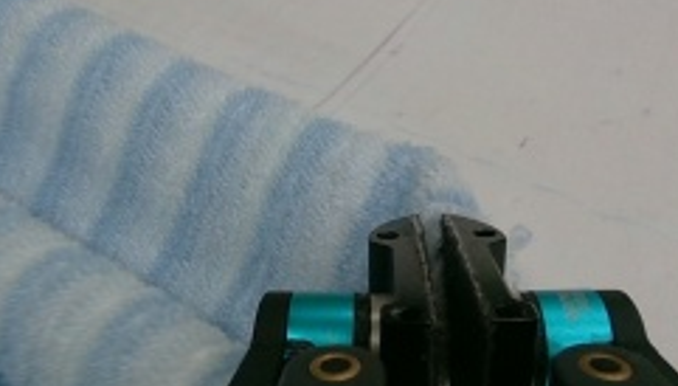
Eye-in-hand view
> Need to know if the surface at (232, 356) is further from the camera than the towel at (122, 164). Answer yes or no.
No
> Which lies at the greater depth: the surface at (18, 94) or the surface at (620, 280)?
That's the surface at (18, 94).
> What's the camera's distance to the surface at (493, 57) (inches)?
About 7.9 inches from the camera.
> Distance between the surface at (603, 271) and the towel at (122, 164) please
Answer in inches.
That's roughly 5.0 inches.
> Looking at this photo, is the surface at (1, 257) or the surface at (513, 311) farther from where the picture was taken?
The surface at (1, 257).
> The surface at (620, 280) to the surface at (18, 94), how far (inches)?
Close to 6.8 inches.
> depth from camera for the surface at (603, 271)
Answer in inches.
Its depth is about 5.9 inches.
